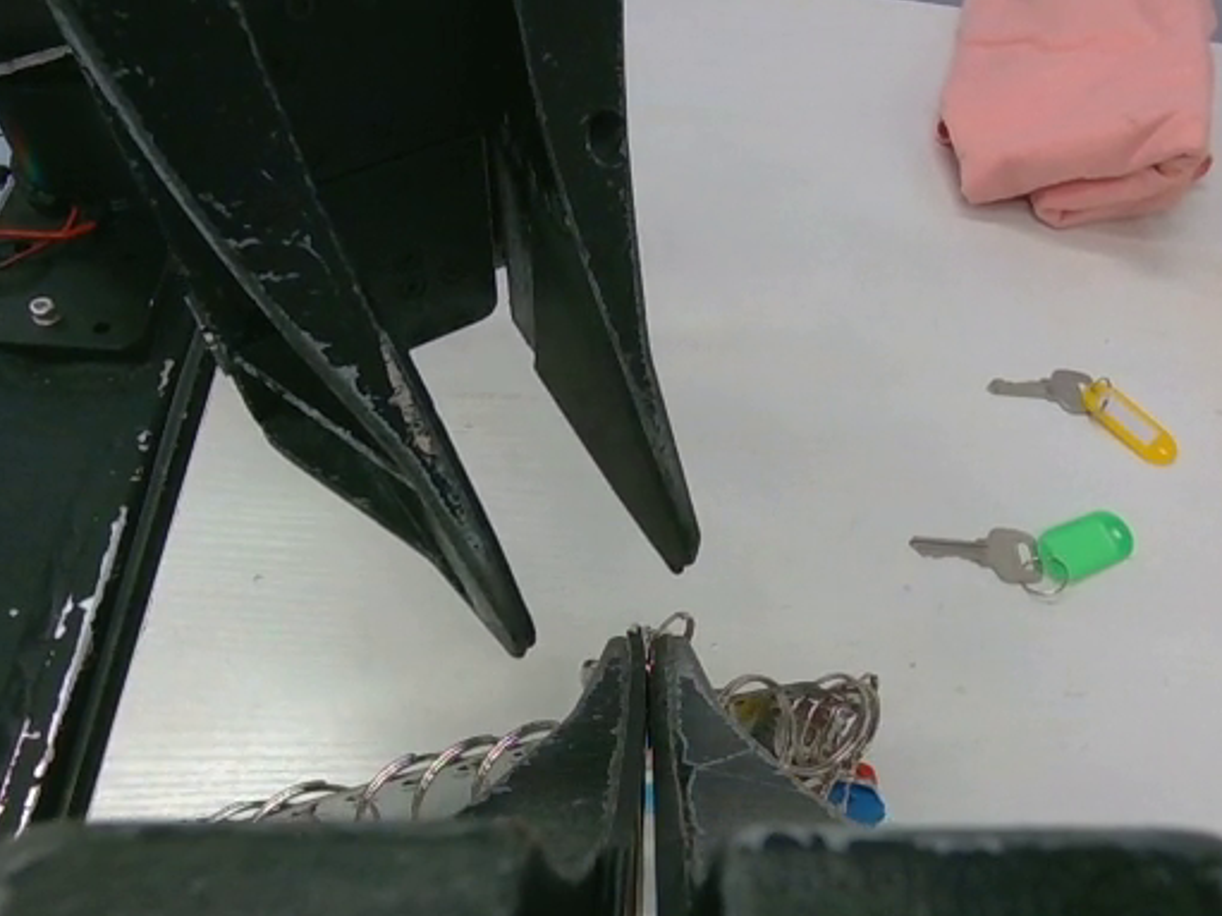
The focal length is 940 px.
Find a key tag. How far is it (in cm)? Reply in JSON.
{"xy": [1129, 424], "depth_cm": 41.5}
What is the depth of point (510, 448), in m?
0.362
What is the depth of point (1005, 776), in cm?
31.9
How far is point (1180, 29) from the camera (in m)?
0.468
